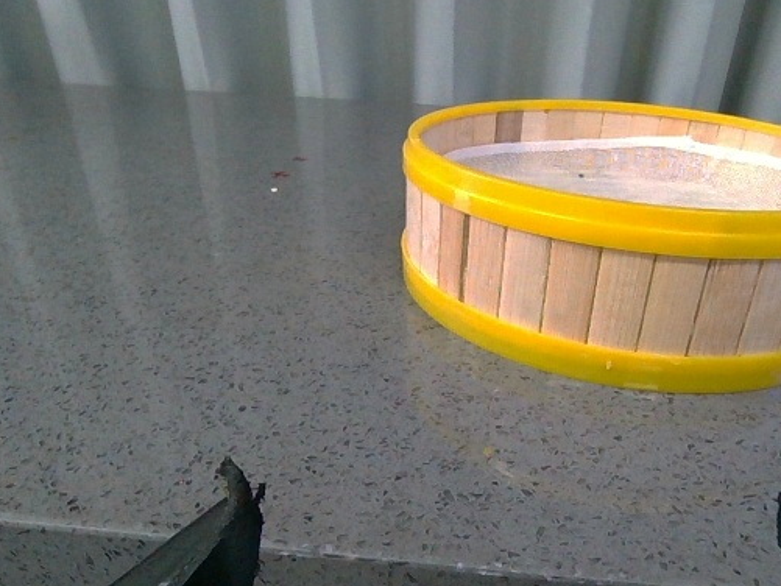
required lateral move for the yellow-rimmed wooden steamer basket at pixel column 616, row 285: Right
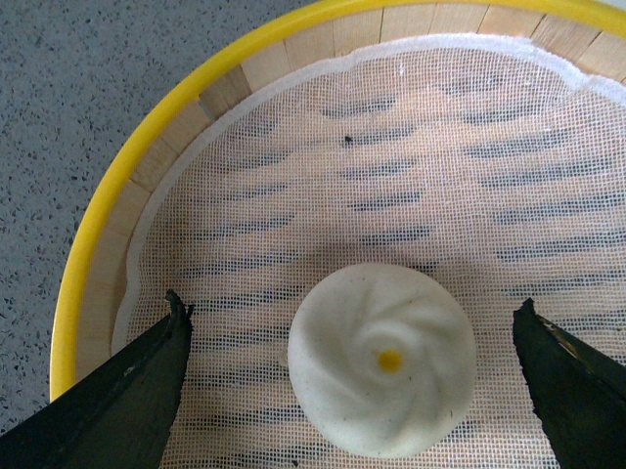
required lateral move for the yellow-rimmed wooden steamer basket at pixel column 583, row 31: Right
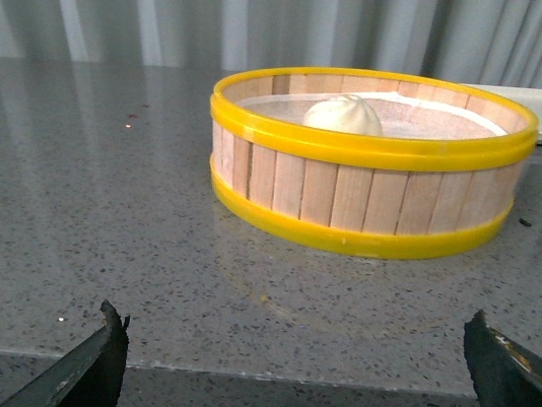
required lateral move for the yellow-rimmed wooden steamer basket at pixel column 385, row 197: Right
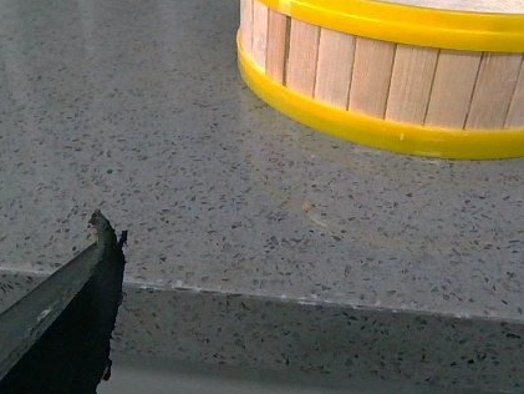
required lateral move for the yellow-rimmed wooden steamer basket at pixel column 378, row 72: Right
